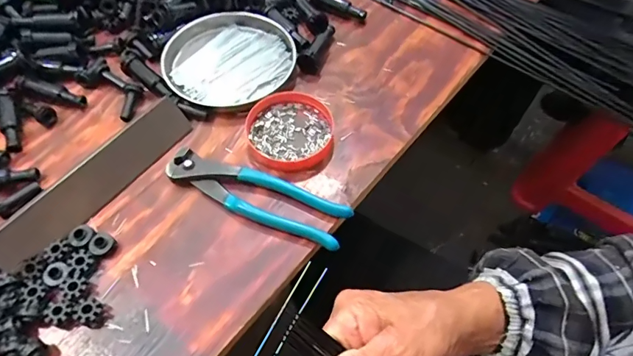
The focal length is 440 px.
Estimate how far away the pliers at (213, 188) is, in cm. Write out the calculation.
Edge pixels: (165, 171), (338, 242)
Physical span across the view ≈ 16.0 cm
Apparent span = √((338 - 165)² + (242 - 171)²) = 187 px
Distance from the camera = focal length × physical span / apparent span = 440 × 16.0 / 187 = 37.6 cm
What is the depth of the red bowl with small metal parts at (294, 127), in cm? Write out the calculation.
Edge pixels: (245, 130), (333, 130)
Physical span across the view ≈ 8.2 cm
Apparent span = 333 - 245 = 88 px
Distance from the camera = focal length × physical span / apparent span = 440 × 8.2 / 88 = 41.0 cm
